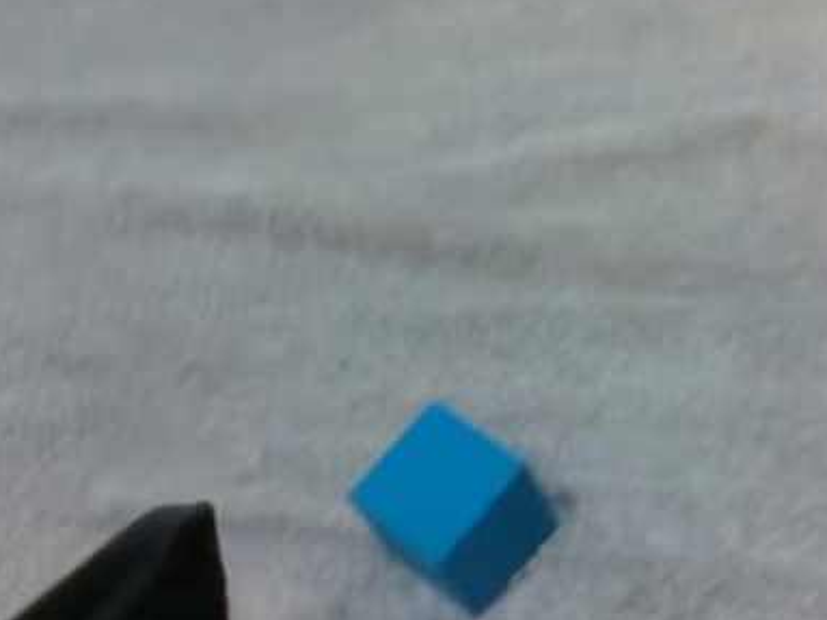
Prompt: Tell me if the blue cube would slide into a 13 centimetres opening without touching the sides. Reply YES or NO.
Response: YES

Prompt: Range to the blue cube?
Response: The camera is 36.1 centimetres from the blue cube.

